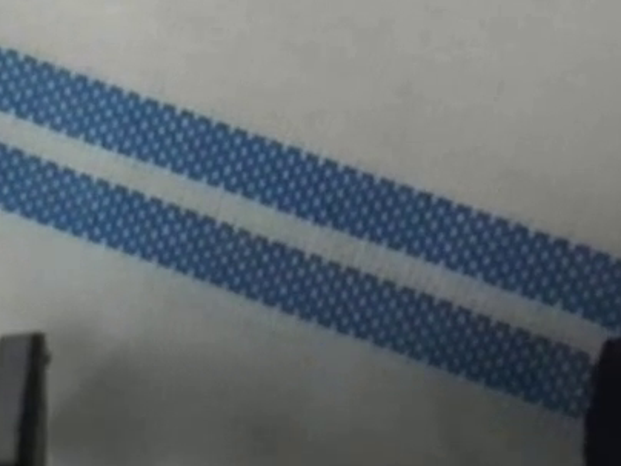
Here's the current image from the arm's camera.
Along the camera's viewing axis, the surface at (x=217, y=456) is two hundred three millimetres out.
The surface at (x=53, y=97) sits one hundred ninety-four millimetres from the camera.
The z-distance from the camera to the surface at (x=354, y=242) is two hundred millimetres.
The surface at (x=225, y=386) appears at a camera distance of two hundred one millimetres.
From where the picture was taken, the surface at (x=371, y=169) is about one hundred ninety-eight millimetres away.
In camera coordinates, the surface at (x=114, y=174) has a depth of one hundred ninety-six millimetres.
